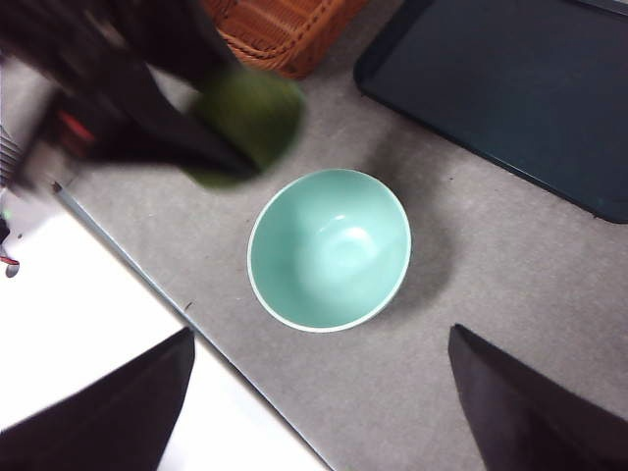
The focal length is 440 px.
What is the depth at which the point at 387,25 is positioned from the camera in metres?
0.42

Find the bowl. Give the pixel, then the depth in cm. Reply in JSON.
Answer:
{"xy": [329, 248], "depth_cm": 36.4}

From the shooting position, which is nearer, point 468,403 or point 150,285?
point 468,403

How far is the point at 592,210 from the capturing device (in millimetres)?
310

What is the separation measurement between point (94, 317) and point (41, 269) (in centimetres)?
9.6

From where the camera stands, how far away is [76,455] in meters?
0.07

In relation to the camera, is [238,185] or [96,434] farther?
[238,185]

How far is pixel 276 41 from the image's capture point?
1.483ft

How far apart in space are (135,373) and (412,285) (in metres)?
0.27

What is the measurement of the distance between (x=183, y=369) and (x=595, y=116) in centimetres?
34.6

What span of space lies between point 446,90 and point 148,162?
27.9cm

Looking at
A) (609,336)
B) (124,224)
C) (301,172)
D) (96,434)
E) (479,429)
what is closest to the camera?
(96,434)

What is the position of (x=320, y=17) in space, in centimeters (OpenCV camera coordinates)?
(-0.1, -18.0, 36.9)

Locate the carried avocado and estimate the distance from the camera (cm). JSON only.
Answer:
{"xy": [245, 124], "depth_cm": 19.2}

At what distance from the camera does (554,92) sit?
34.7cm

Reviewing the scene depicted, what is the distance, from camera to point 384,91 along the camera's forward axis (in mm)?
398

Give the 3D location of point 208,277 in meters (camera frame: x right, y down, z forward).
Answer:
(-0.101, 0.039, 0.396)

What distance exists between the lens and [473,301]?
0.32m

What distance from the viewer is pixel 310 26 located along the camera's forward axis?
1.214ft
